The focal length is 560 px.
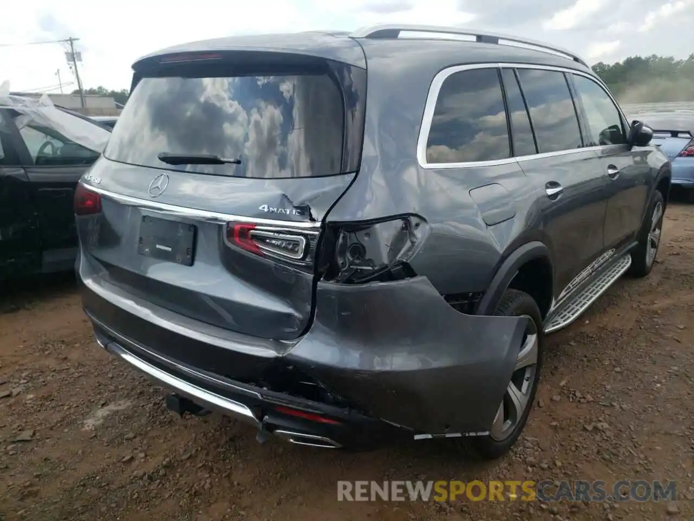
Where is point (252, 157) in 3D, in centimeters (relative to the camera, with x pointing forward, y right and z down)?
(204, -35, -38)

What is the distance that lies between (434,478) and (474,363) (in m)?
0.80

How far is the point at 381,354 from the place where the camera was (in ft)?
6.06

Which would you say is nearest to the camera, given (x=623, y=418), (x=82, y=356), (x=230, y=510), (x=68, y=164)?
(x=230, y=510)

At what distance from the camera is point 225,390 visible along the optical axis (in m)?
2.05

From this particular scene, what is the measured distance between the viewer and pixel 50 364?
11.8 feet

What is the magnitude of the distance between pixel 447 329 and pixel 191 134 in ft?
4.15

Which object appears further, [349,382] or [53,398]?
[53,398]

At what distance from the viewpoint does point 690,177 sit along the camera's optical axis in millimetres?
8273

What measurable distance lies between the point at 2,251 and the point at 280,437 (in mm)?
3282

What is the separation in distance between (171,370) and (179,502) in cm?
62

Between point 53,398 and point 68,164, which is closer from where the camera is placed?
point 53,398

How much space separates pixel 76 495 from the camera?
8.05 feet

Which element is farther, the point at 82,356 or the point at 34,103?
the point at 34,103

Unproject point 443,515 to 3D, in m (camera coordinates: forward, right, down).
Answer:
(2.34, 0.40, 1.06)

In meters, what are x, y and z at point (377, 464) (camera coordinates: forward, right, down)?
(2.64, 0.14, 0.96)

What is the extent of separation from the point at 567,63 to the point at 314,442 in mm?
2777

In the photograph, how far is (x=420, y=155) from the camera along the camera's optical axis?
205 centimetres

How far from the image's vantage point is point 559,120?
316cm

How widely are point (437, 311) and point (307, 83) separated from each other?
0.93 meters

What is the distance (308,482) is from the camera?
99.9 inches

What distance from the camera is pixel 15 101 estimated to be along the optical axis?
4.66 meters

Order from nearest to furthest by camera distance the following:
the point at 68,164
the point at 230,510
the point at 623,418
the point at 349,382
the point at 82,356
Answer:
the point at 349,382 < the point at 230,510 < the point at 623,418 < the point at 82,356 < the point at 68,164
